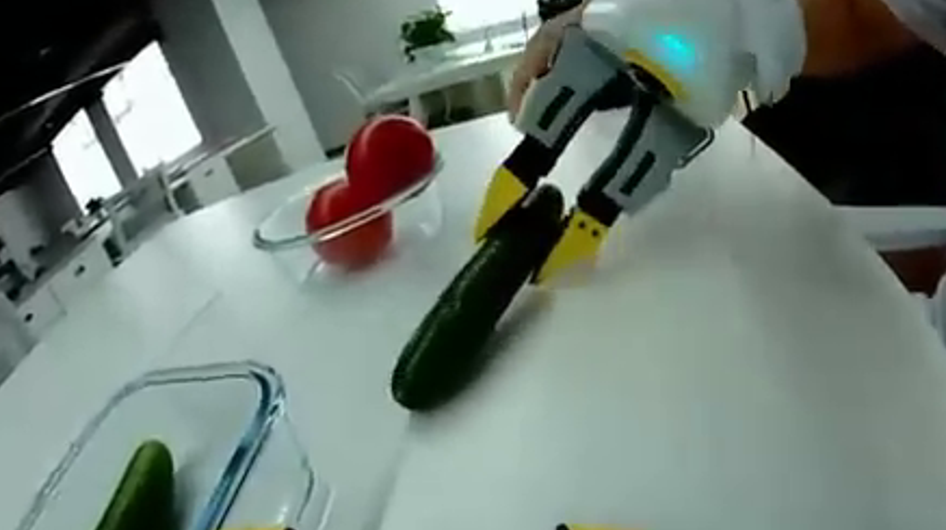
> Pick the cucumber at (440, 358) as your reference: is the bowl at (282, 243) to the left or to the right in the frame?
left
> For the container at (219, 416), the stationary target, which direction must the tomato at (392, 148) be moved horizontally in the image?
left
> How does the tomato at (392, 148) compare with the cucumber in distance from the camera? Answer farther or closer.
farther
> Is the width of the cucumber under 6.1 centimeters?
yes
> quick one: in the image, would the tomato at (392, 148) go down or up to get to the bowl at (282, 243)?
down
> The tomato at (392, 148) is the goal: which vertical direction on screen gets the container at (219, 416) there?
up
